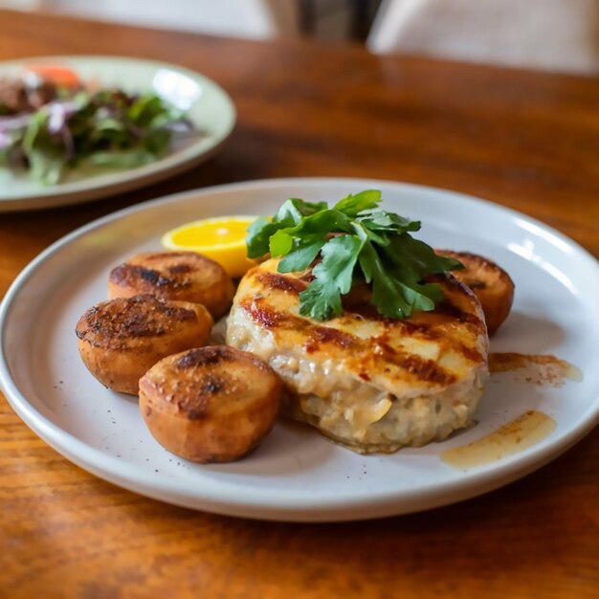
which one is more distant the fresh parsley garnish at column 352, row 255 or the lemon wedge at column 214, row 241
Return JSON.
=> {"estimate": "lemon wedge"}
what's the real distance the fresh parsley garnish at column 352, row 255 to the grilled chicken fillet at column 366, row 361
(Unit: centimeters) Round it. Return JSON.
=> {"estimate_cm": 5}
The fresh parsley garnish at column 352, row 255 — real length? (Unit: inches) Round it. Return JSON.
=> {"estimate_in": 3}
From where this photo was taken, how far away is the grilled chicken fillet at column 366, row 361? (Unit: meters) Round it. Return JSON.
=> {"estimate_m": 0.46}
